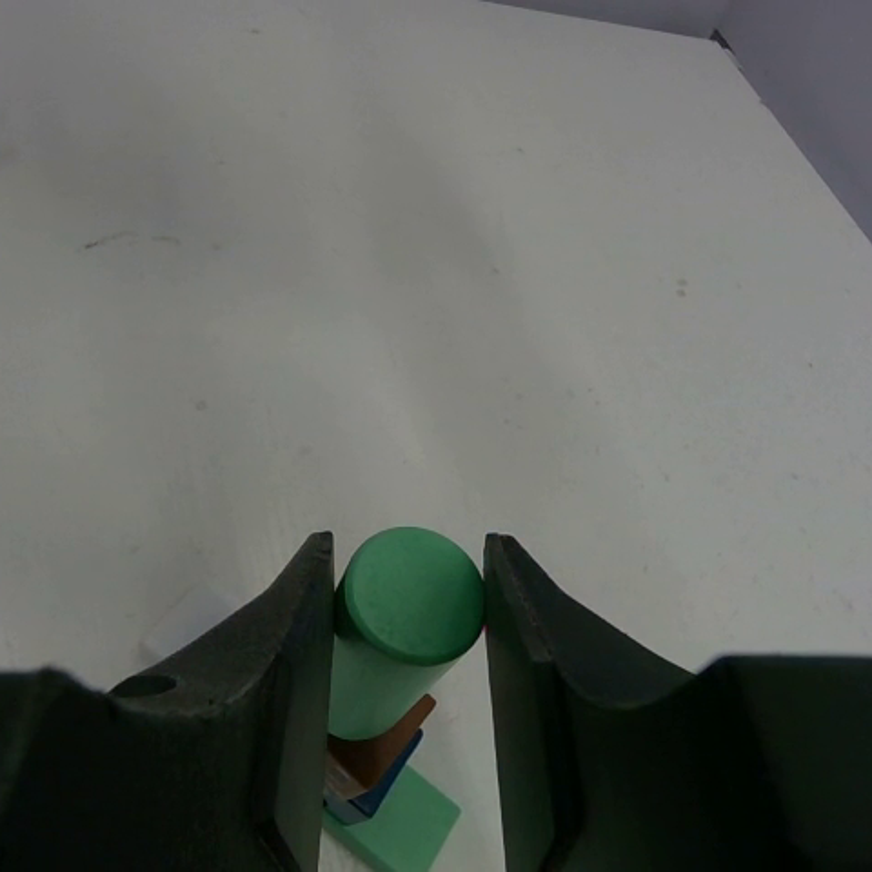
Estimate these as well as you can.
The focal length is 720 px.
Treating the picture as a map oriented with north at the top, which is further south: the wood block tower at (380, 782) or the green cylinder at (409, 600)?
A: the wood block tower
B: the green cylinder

A

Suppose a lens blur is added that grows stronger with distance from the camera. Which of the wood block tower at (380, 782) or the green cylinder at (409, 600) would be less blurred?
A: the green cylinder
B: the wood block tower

A

